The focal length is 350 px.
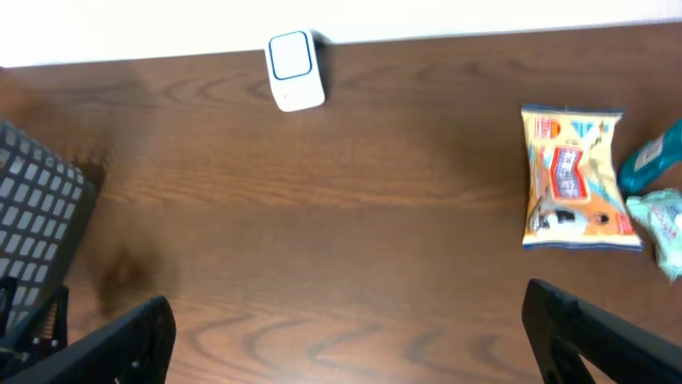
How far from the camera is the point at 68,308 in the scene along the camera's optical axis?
1.922ft

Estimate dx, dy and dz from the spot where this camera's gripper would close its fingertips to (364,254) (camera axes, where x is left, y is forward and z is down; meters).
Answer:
(-0.042, 0.441, 0.064)

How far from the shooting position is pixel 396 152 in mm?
590

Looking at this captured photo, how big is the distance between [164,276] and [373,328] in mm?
355

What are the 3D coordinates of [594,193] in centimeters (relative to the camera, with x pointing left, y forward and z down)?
(-35.9, 48.0, 0.4)

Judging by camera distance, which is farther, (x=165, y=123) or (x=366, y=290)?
(x=165, y=123)

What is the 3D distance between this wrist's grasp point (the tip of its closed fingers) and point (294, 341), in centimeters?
45.7

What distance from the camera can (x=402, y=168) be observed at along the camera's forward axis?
0.577 meters

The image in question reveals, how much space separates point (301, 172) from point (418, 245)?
0.234 m

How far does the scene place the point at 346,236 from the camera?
1.807 feet

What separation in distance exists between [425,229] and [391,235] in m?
0.053

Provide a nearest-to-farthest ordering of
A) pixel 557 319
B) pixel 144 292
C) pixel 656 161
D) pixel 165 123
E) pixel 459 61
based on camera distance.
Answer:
pixel 557 319 → pixel 656 161 → pixel 144 292 → pixel 459 61 → pixel 165 123

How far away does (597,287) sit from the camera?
46.5 centimetres

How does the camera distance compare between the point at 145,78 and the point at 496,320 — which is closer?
the point at 496,320

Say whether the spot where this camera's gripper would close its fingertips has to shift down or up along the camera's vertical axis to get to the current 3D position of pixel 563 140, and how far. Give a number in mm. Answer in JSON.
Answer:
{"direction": "up", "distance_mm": 109}

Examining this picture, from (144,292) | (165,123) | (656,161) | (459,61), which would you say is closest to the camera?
(656,161)

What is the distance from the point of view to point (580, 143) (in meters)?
0.503

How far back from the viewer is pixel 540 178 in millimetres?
498

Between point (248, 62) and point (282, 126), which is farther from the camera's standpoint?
point (248, 62)

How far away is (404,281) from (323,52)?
1.548 ft

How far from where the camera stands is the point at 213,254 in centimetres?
57.8

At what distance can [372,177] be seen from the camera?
0.580 meters

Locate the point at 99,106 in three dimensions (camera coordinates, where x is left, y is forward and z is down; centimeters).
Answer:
(52.4, 75.4, -18.5)

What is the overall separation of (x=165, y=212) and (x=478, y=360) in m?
0.558

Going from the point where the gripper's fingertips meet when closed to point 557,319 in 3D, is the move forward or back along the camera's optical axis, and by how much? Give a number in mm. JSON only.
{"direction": "back", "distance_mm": 17}

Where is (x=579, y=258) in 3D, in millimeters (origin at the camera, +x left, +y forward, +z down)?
(-340, 483, 96)

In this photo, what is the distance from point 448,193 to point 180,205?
466 mm
